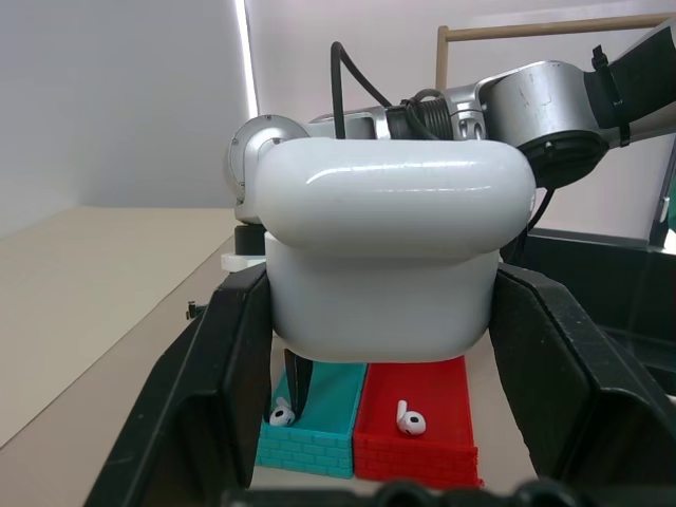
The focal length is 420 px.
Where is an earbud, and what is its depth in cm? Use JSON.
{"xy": [412, 425], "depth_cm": 24.1}
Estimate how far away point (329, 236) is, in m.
0.075
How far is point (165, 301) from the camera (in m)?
0.410
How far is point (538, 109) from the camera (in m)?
0.253
